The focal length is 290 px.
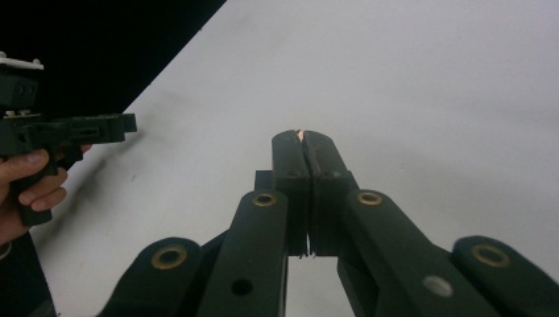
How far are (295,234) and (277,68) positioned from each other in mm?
250

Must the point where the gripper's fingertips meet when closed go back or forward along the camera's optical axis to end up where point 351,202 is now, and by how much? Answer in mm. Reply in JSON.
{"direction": "back", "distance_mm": 39}

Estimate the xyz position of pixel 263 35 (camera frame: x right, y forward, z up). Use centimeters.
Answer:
(-2.0, 35.8, 15.4)

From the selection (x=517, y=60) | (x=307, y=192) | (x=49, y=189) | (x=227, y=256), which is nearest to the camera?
(x=227, y=256)

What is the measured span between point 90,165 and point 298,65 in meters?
0.307

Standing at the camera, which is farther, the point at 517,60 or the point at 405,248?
the point at 517,60

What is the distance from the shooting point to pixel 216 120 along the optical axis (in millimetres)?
305

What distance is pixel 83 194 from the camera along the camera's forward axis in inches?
13.71

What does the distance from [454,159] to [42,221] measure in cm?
37.0

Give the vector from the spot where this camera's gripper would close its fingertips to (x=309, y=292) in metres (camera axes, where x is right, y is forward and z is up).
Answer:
(0.009, 0.053, -0.071)

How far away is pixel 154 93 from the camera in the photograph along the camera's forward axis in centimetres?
41.7

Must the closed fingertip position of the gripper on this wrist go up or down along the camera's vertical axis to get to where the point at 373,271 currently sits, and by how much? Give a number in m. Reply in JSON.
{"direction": "down", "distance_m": 0.017}

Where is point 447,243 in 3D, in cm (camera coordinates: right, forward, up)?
(8.7, 14.8, -4.4)

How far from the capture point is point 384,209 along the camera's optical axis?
0.231 feet

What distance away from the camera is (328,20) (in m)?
0.310

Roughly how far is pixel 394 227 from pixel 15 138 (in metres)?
0.302

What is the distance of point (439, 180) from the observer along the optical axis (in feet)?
0.548

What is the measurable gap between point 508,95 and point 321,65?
151mm

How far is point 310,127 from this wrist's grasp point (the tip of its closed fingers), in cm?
13.0

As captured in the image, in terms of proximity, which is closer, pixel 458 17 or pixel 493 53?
pixel 493 53

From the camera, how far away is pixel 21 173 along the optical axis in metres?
0.253

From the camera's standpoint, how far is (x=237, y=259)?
0.055 meters

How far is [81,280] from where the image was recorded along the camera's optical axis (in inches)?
10.30

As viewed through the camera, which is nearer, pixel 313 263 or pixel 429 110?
pixel 313 263

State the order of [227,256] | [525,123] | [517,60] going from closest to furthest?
[227,256], [525,123], [517,60]

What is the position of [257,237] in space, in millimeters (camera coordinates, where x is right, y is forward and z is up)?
(-5, 62, -17)

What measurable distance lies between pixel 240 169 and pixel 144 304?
0.661 ft
